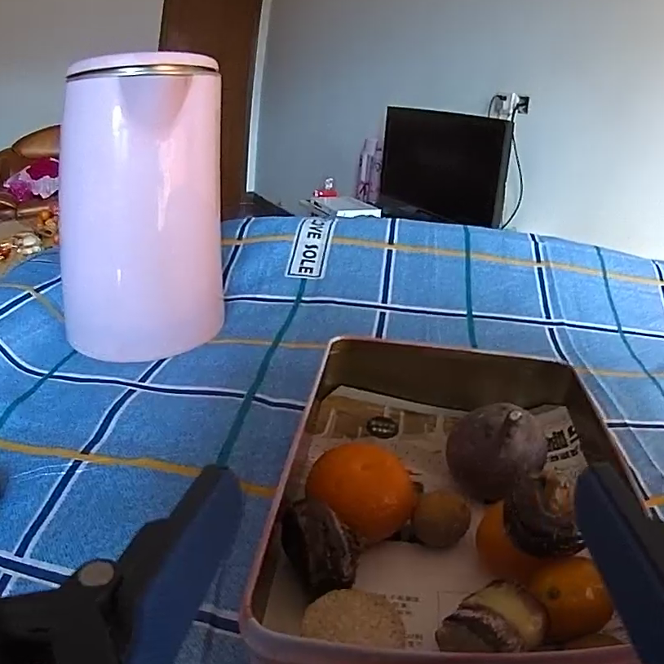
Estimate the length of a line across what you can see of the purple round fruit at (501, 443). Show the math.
Real size ≈ 5.1 cm
Opposite edges: (452, 478), (538, 418)
Apparent size = √((538 - 452)² + (478 - 418)²) = 105 px
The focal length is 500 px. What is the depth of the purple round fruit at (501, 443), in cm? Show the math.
Depth = focal length × real size / apparent size = 500 × 5.1 / 105 = 24.3 cm
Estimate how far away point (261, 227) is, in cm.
49.2
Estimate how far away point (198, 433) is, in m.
0.259
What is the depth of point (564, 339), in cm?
44.1
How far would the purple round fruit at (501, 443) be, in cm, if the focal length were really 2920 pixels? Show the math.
Depth = focal length × real size / apparent size = 2920 × 5.1 / 105 = 141.8 cm
